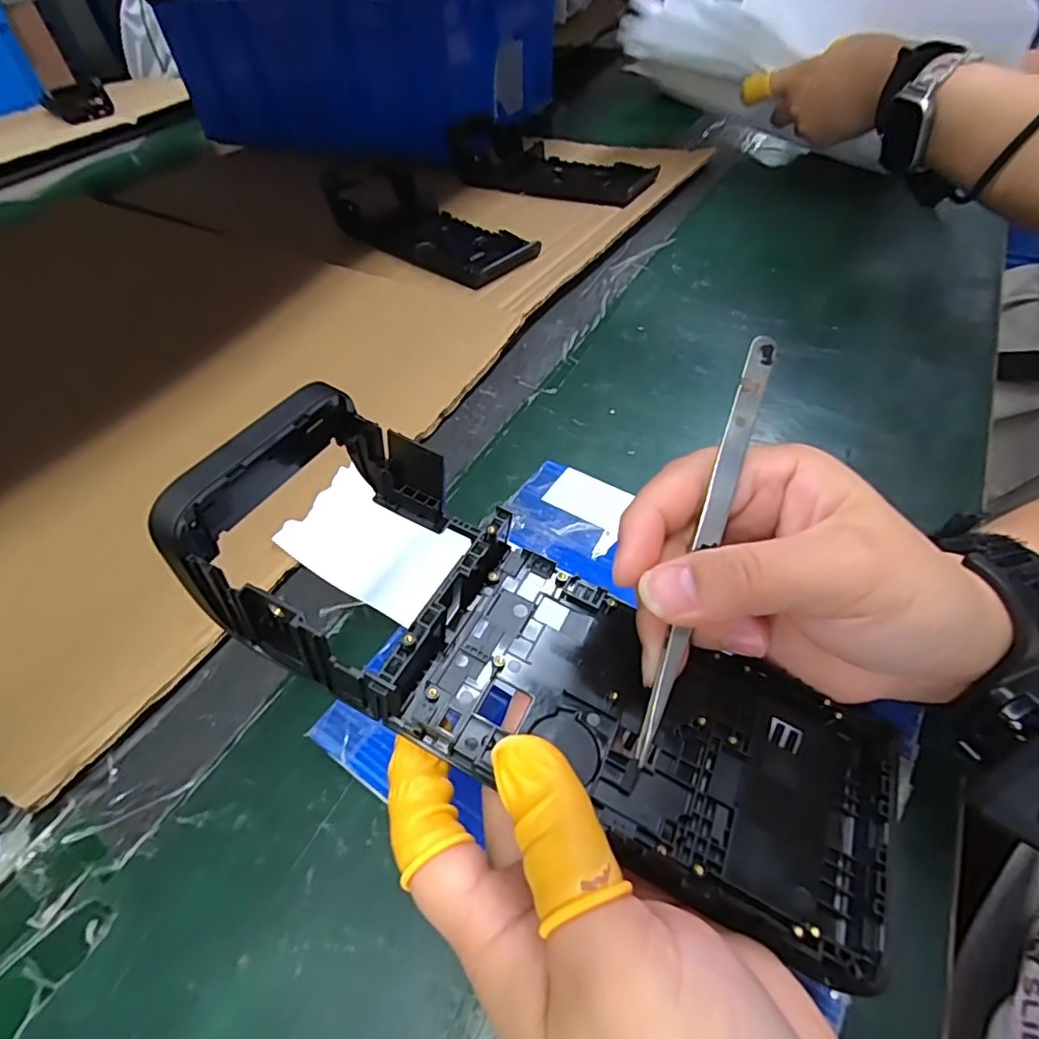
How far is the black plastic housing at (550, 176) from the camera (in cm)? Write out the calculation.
Opposite edges: (448, 134), (644, 191)
Real size ≈ 20.8 cm
Size in the image = sqrt((644 - 448)^2 + (191 - 134)^2) = 204 px
Focal length ≈ 570 px
Distance = focal length * real size / size in the image = 570 * 20.8 / 204 = 58.1 cm
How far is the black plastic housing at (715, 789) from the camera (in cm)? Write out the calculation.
Opposite edges: (155, 498), (884, 942)
Real size ≈ 26.3 cm
Size in the image = sqrt((884 - 155)^2 + (942 - 498)^2) = 854 px
Distance = focal length * real size / size in the image = 570 * 26.3 / 854 = 17.6 cm
